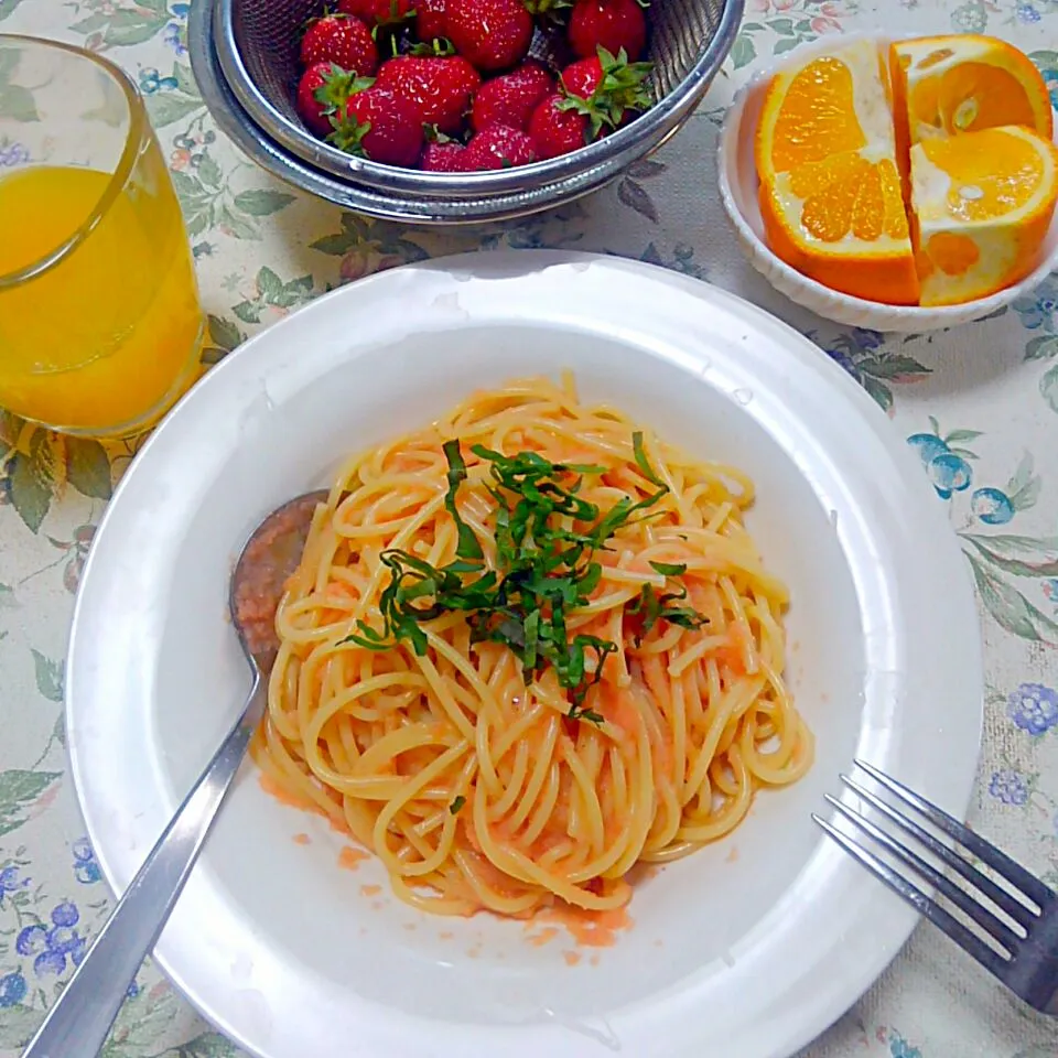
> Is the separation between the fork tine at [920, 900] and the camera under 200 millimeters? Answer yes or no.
no
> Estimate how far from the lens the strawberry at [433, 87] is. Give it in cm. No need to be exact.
49 centimeters
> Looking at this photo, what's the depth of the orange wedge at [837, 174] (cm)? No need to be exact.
48 centimeters
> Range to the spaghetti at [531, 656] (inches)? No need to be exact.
17 inches
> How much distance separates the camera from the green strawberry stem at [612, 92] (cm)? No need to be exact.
48 centimeters
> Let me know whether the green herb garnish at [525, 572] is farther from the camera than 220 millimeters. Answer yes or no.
yes
